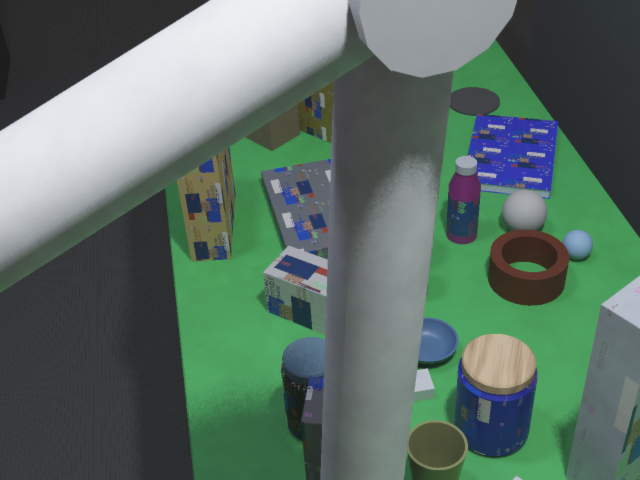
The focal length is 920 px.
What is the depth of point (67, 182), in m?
0.466
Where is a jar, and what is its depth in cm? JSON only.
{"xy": [495, 394], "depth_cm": 100.3}
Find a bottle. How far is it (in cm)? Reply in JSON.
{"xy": [463, 202], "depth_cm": 131.5}
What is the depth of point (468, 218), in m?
1.334
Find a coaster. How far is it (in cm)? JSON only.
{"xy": [474, 101], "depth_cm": 166.3}
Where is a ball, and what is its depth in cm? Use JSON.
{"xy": [578, 244], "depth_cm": 129.9}
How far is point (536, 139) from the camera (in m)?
1.538
